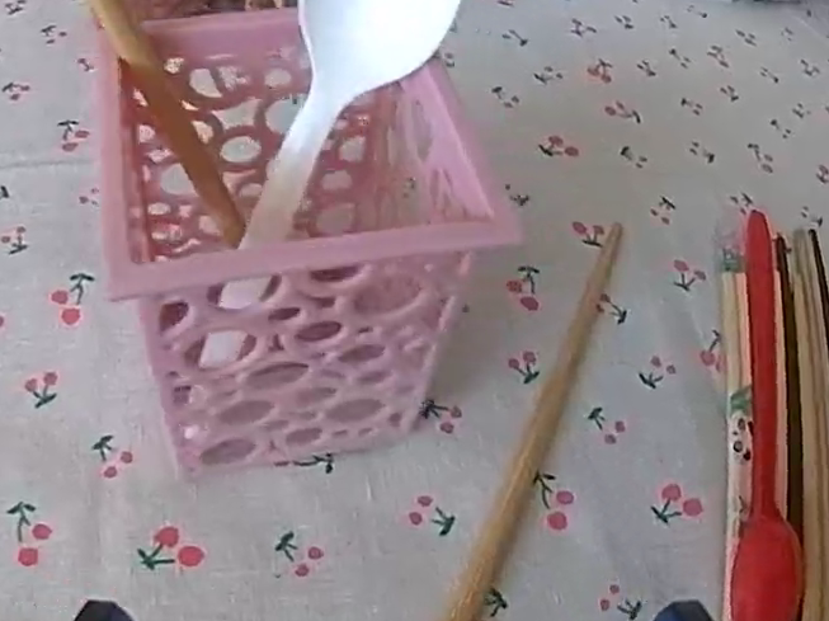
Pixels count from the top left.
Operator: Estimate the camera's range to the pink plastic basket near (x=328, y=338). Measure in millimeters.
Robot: Roughly 166 millimetres from the viewpoint.
